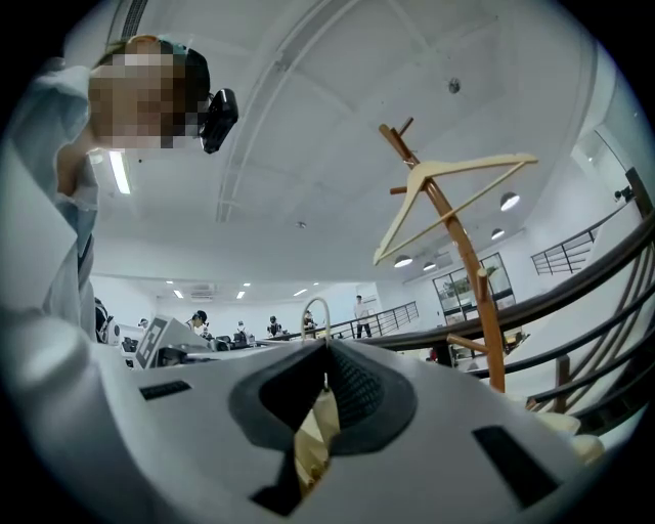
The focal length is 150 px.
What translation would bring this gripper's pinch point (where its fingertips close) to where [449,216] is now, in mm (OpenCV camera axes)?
(257, -148, 160)

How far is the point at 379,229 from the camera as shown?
4.584 meters

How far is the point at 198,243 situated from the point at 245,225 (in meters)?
1.049

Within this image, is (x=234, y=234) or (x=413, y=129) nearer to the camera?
(x=413, y=129)

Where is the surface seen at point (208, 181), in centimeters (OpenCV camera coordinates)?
(-193.5, -128.8, 192.2)

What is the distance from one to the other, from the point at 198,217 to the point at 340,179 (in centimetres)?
295.9

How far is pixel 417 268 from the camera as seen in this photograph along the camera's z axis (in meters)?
5.227

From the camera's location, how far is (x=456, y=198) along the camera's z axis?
3.327 metres

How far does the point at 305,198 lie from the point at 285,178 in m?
0.631

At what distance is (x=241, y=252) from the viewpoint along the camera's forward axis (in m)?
2.953

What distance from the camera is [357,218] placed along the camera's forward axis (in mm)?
3996

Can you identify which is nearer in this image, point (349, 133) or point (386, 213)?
point (349, 133)

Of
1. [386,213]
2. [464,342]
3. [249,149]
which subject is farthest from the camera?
[386,213]

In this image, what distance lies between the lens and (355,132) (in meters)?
1.998

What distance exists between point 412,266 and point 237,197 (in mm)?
5688

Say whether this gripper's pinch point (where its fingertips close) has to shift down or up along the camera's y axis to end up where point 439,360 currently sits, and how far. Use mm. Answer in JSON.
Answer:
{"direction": "down", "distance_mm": 370}

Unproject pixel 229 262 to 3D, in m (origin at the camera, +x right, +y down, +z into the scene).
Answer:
(-2.008, 0.006, 2.793)

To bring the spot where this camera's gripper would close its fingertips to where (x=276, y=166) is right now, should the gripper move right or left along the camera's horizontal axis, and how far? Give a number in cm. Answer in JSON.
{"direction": "left", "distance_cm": 87.7}

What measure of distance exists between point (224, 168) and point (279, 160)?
2.873 ft

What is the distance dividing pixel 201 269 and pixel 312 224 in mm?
2707

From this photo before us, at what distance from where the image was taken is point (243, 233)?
3050mm

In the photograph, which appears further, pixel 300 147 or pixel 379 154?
pixel 379 154

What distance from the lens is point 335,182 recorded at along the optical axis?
113.14 inches

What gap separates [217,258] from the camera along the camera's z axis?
2.670 meters

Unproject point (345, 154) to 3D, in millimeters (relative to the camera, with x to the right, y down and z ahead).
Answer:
(276, -1877, 2346)

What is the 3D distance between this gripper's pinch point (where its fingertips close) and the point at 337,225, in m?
4.138

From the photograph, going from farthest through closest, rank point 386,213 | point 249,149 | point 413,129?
point 386,213 → point 413,129 → point 249,149
